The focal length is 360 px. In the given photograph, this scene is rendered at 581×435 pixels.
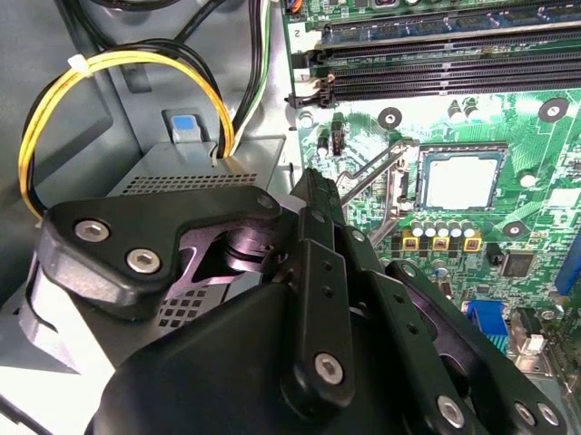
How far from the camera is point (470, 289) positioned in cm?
25.3

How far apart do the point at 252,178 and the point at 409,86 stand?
0.087 m

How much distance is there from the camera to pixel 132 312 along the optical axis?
6.9cm

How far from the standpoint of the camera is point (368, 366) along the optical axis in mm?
77

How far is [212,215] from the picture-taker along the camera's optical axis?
94mm

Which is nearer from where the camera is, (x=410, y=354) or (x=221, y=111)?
(x=410, y=354)

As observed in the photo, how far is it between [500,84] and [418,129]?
0.040 m

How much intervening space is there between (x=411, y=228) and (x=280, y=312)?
0.164 meters

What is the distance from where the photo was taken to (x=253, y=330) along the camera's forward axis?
0.072m

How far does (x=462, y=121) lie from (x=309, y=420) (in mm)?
167

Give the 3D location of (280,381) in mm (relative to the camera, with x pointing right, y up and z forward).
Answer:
(-2, -30, 64)

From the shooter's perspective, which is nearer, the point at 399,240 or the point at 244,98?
the point at 244,98

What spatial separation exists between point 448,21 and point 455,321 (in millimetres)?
114

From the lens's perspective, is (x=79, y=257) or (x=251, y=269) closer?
(x=79, y=257)

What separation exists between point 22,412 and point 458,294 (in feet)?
0.836

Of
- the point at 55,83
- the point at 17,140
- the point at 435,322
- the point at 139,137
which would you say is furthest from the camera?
the point at 139,137

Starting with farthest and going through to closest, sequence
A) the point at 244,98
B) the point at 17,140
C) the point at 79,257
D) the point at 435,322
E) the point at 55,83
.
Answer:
1. the point at 244,98
2. the point at 17,140
3. the point at 55,83
4. the point at 435,322
5. the point at 79,257

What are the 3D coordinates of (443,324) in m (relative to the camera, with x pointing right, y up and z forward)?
(0.044, -0.031, 0.102)

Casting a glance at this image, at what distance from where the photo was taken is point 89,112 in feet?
0.628

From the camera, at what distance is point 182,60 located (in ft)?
0.460

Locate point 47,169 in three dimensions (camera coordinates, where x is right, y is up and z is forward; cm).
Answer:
(-11.3, 2.1, 16.6)

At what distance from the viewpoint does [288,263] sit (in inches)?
3.98

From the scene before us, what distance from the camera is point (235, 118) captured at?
18.7cm
